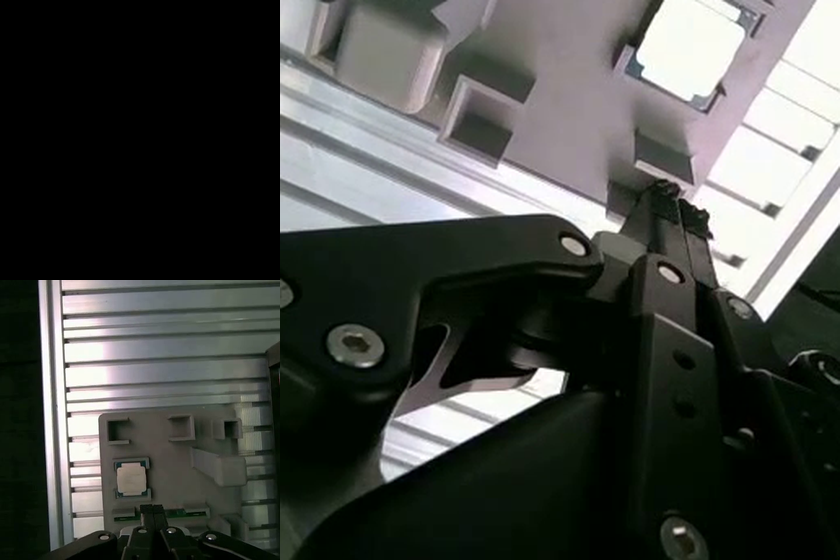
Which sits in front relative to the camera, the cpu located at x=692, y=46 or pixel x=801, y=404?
pixel x=801, y=404
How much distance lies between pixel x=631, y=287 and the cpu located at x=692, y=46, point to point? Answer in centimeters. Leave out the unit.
22.9
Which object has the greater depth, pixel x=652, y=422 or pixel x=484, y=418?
pixel x=484, y=418
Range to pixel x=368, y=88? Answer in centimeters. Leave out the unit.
21.0
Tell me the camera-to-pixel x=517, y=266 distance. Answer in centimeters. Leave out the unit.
10.3
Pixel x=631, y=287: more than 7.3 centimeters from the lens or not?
Yep
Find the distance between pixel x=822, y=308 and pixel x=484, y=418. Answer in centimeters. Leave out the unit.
107.2
